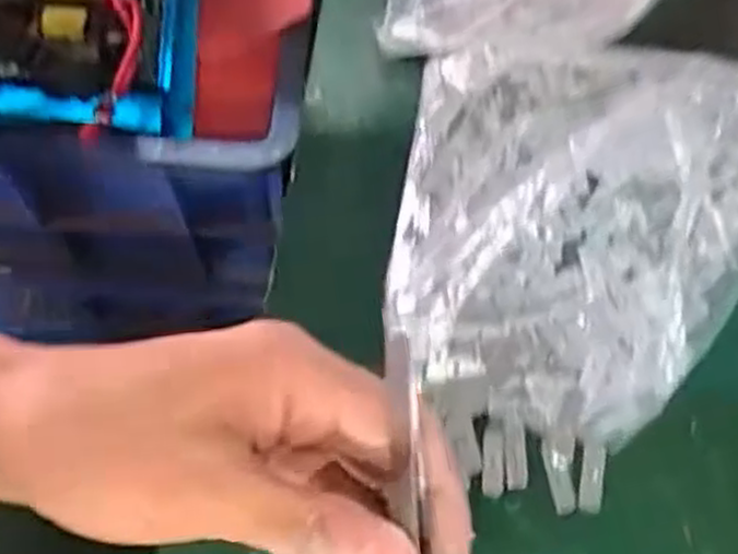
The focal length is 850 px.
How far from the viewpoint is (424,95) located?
1.333 ft

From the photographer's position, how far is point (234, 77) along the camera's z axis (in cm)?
67.7

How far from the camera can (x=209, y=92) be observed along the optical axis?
2.229 ft

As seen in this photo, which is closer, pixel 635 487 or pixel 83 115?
pixel 635 487

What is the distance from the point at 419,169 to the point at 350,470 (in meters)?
0.179

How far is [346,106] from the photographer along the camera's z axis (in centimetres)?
43.8

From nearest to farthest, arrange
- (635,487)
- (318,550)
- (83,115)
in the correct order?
(318,550) → (635,487) → (83,115)

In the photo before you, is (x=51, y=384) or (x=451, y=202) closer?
(x=51, y=384)

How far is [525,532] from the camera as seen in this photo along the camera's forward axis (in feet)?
1.063

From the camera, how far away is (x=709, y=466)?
1.073 ft

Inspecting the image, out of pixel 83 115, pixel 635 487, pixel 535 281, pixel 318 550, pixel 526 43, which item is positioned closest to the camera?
pixel 318 550

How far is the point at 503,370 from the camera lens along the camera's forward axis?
355 millimetres

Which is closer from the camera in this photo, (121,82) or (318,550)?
(318,550)

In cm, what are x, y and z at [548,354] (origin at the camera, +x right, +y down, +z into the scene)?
(7.6, 3.3, 35.8)

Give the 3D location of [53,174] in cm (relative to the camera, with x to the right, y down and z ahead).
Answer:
(-23.2, -7.5, 62.6)

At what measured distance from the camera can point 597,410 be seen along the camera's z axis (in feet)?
1.120

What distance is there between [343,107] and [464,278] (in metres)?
0.141

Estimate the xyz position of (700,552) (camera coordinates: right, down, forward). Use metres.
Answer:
(0.122, 0.102, 0.313)

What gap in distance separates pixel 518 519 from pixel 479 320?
0.274 feet

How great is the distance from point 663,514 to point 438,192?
0.543 ft

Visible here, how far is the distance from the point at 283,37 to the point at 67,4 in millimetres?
155

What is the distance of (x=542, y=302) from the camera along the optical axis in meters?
0.372

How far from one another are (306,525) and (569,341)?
176 mm
